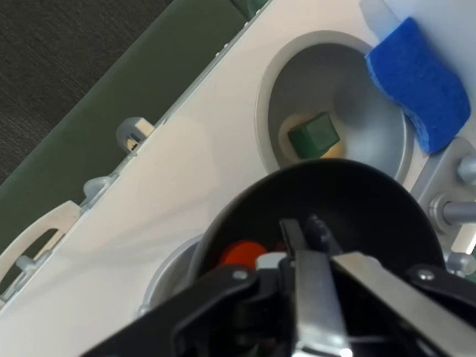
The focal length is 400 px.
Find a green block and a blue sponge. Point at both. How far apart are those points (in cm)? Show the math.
Green block: at (313, 134), depth ≈ 37.7 cm
Blue sponge: at (419, 83), depth ≈ 35.4 cm
Difference across the image ≈ 9.7 cm
Depth difference = 37.7 − 35.4 = 2.3 cm
Straight-line distance = √(difference across the image² + depth difference²) = √(9.7² + 2.3²) = 10.0 cm
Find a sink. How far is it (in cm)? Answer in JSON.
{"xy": [367, 122], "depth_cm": 39.2}
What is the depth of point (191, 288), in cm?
10.9
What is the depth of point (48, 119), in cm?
102.9
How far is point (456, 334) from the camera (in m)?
0.086
